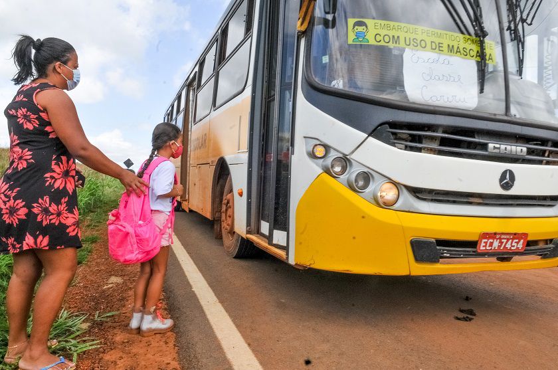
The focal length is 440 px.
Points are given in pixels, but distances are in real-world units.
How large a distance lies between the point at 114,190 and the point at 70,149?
12729 mm

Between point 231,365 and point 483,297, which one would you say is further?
point 483,297

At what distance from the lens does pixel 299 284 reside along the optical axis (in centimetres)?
450

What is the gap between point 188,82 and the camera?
385 inches

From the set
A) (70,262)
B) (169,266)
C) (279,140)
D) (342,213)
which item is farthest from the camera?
(169,266)

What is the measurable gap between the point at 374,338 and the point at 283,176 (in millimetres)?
1515

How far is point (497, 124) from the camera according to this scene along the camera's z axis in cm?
326

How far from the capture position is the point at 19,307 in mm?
2545

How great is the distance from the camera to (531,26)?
3.71 metres

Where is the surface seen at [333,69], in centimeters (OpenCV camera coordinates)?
(42, -88, 335)

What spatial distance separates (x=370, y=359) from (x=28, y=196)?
7.41 ft

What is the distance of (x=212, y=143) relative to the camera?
22.0ft

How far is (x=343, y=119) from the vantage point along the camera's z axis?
3.19 metres

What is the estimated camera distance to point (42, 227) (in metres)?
2.41

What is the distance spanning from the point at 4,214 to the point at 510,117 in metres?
3.47

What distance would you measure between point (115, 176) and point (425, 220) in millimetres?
2089

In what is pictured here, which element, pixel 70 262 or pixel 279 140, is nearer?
pixel 70 262

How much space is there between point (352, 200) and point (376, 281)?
194cm

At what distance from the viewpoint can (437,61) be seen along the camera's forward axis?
3.36m

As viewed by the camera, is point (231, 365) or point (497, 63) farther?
point (497, 63)

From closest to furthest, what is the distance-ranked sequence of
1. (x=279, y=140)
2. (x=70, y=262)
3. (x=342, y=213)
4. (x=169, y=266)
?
1. (x=70, y=262)
2. (x=342, y=213)
3. (x=279, y=140)
4. (x=169, y=266)

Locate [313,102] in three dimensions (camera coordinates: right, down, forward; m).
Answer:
(0.26, -0.62, 3.33)

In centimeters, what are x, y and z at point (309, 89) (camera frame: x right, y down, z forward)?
(23, -74, 338)
